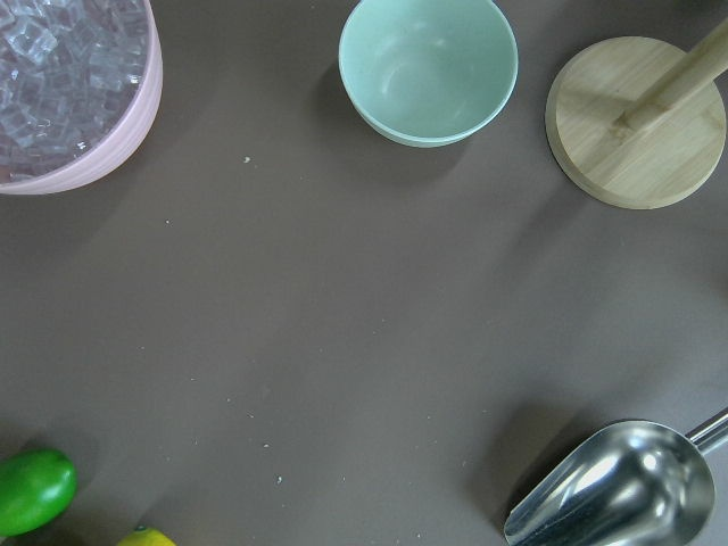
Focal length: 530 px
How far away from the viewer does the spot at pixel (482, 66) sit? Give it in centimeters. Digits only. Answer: 41.7
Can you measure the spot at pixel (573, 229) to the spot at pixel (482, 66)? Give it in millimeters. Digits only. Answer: 151
